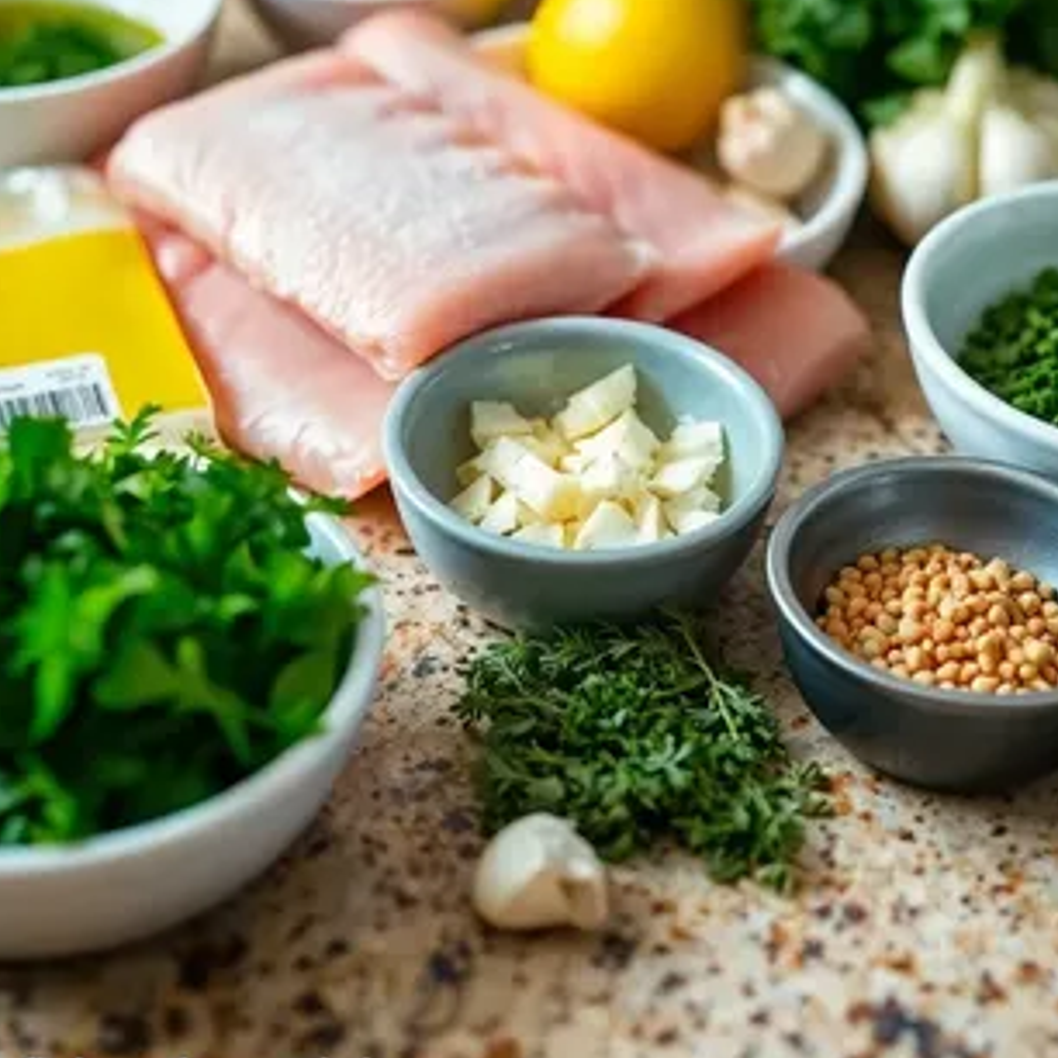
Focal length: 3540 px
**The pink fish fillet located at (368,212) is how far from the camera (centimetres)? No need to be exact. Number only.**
104

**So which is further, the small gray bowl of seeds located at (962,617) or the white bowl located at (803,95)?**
white bowl

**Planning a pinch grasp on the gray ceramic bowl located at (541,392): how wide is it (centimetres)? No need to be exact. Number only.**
11

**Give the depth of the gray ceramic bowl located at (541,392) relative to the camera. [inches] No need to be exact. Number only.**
40

